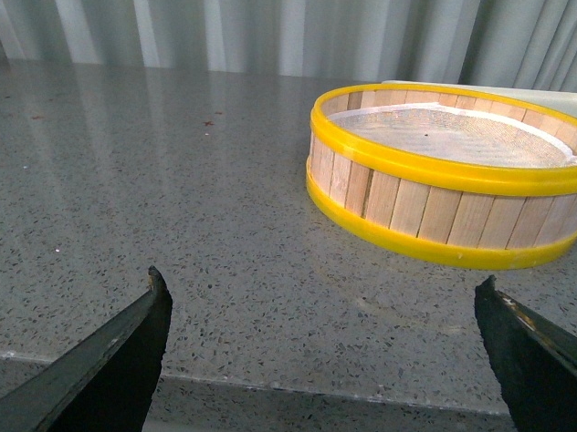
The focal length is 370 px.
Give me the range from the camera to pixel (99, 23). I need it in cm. Approx. 73.6 cm.
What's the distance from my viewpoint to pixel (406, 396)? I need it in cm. Approx. 15.3 cm.
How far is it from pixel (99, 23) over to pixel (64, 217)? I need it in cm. Approx. 65.7 cm.
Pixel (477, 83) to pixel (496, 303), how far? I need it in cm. Approx. 77.9 cm.
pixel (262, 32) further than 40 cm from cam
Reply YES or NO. YES.
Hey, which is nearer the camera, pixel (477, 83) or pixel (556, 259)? Pixel (556, 259).
